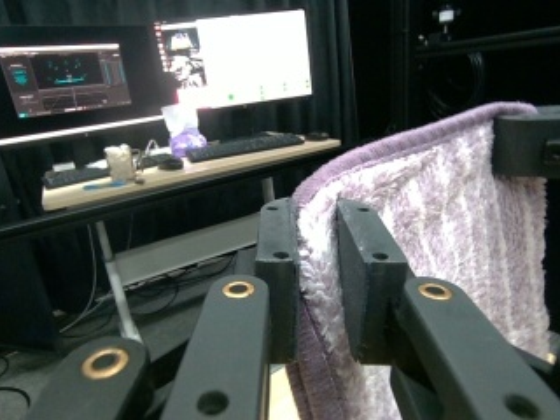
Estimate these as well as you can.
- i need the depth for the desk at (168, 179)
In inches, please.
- 44.3 inches
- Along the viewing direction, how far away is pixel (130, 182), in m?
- 1.093 meters
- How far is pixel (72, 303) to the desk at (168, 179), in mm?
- 1086 millimeters
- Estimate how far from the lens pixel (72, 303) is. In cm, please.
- 179.7 centimeters
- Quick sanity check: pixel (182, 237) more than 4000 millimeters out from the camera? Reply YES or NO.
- NO
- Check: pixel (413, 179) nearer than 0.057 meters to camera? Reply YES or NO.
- NO
